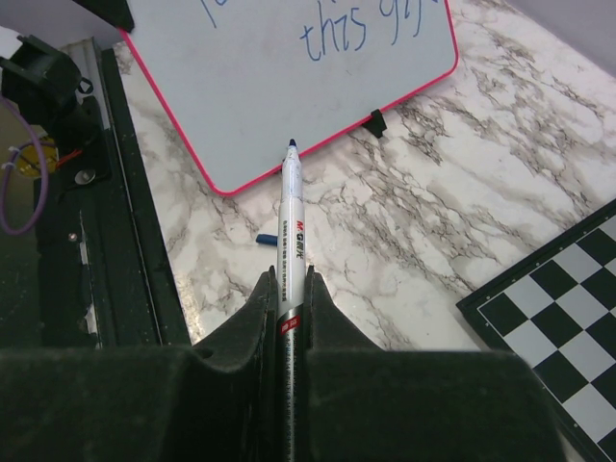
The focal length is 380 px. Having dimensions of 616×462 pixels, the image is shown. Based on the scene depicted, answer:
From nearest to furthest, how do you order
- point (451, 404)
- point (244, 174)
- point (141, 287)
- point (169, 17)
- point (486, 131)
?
point (451, 404)
point (169, 17)
point (141, 287)
point (244, 174)
point (486, 131)

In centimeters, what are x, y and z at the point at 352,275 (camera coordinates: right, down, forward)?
(4.9, 5.0, 44.0)

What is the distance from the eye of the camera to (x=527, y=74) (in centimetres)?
59.1

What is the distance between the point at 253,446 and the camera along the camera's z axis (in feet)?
0.220

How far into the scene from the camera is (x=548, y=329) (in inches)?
14.57

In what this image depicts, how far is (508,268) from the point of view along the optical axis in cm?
42.8

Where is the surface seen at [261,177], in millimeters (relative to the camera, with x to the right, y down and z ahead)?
(-66, -75, 509)

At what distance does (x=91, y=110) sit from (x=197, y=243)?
34.1 centimetres

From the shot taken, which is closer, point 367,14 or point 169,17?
point 169,17

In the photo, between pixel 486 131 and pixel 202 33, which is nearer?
pixel 202 33

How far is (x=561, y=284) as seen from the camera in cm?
39.2

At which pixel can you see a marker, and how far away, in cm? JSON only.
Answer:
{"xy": [289, 226], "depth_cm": 13.7}

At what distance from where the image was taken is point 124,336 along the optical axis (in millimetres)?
425

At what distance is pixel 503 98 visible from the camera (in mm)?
567

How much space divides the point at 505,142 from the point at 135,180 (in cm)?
53.2

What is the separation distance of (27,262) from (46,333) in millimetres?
113

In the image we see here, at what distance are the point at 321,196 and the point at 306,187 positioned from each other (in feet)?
0.087

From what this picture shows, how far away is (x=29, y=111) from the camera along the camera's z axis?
0.495 meters
